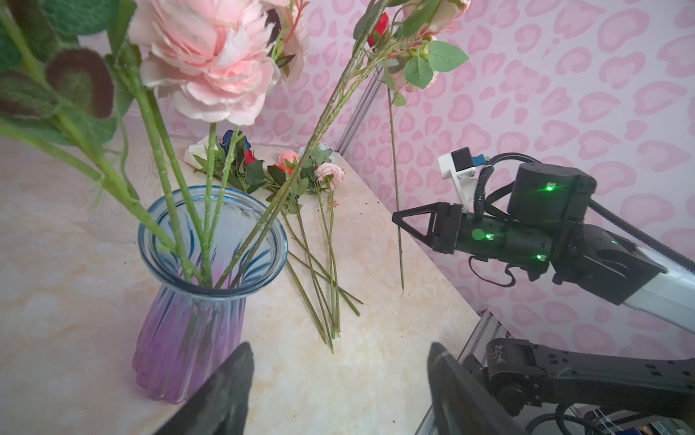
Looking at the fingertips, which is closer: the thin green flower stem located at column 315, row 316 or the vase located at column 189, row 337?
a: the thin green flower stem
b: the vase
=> b: the vase
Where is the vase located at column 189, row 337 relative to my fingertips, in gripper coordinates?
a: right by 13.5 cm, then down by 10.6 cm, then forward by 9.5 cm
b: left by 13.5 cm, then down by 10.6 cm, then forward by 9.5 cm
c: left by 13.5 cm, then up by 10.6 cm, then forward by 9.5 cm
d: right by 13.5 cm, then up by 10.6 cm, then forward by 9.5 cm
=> b: left by 13.5 cm, then down by 10.6 cm, then forward by 9.5 cm
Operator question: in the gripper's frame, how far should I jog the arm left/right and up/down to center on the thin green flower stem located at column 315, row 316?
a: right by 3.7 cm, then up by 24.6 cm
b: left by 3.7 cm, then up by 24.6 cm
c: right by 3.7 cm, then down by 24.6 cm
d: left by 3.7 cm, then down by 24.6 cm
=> d: left by 3.7 cm, then down by 24.6 cm
